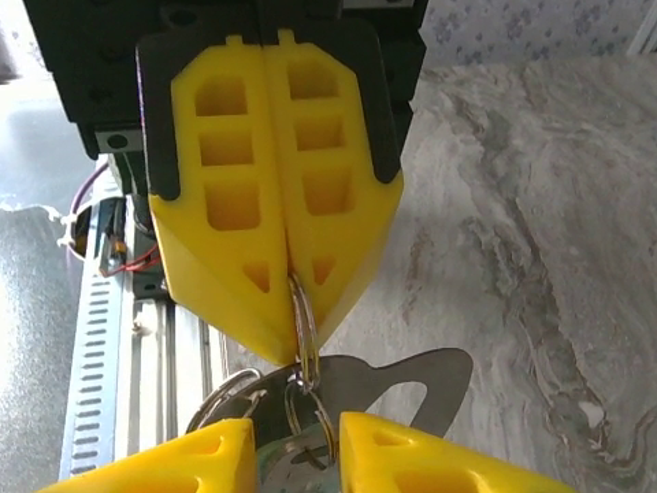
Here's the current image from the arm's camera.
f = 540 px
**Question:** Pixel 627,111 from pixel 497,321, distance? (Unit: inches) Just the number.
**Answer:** 16.7

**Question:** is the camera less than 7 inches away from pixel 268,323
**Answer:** Yep.

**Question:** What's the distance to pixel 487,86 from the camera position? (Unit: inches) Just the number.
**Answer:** 29.9

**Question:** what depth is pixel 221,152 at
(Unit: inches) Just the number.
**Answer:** 4.2

